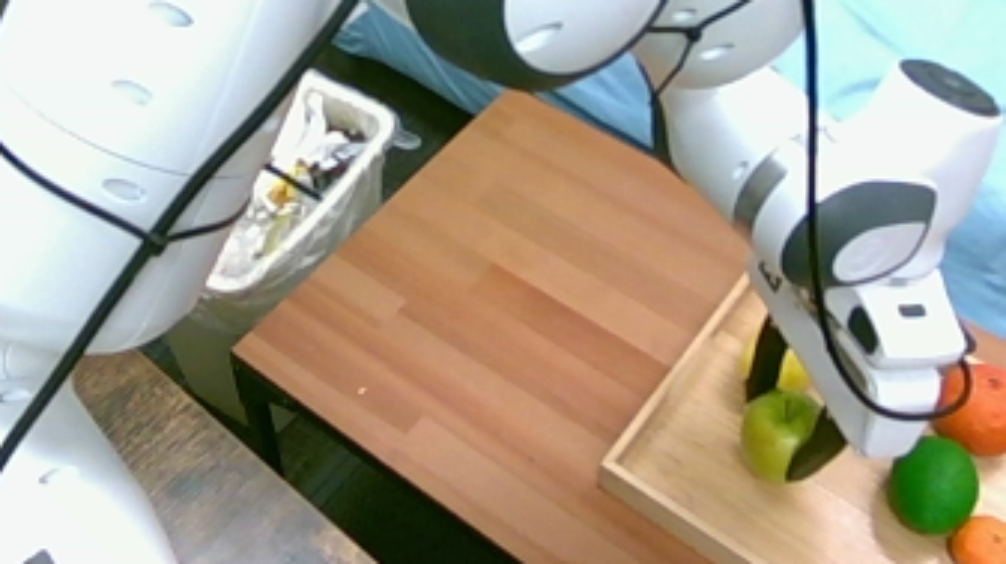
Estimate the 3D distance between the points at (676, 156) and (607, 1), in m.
0.408
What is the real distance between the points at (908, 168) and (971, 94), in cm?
6.3
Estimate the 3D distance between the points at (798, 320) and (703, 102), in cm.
22.4
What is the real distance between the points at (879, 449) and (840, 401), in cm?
4.5
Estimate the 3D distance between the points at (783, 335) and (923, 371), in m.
0.146
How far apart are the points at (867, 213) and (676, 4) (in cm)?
25.0
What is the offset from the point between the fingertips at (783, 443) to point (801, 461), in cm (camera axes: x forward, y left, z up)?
-4.8, 0.2, -0.2
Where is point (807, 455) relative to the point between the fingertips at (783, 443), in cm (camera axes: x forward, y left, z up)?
-5.6, 0.0, 0.5
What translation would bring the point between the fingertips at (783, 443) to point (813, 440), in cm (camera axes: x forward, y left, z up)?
-6.4, -0.2, 1.8
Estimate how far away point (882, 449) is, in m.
0.788
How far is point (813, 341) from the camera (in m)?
0.857
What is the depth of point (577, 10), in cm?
38.4
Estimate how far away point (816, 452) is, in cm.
86.7
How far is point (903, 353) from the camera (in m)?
0.755
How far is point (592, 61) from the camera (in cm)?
41.2
